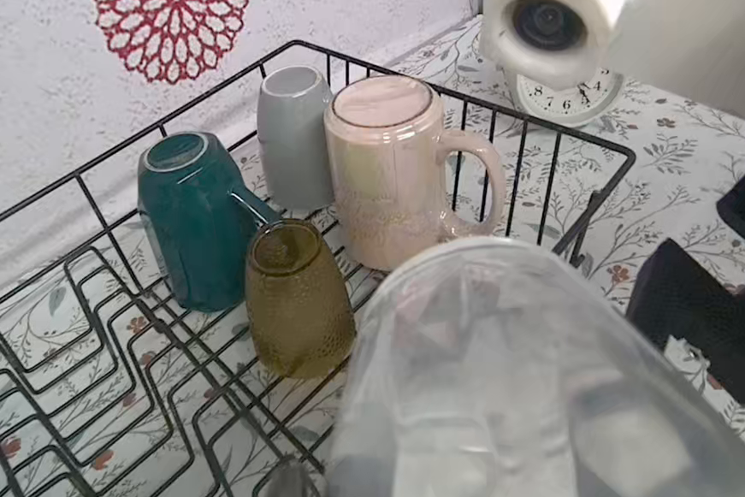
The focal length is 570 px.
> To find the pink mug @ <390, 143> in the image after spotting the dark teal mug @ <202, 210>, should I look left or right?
right
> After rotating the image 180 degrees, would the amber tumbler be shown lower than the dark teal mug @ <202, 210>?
no
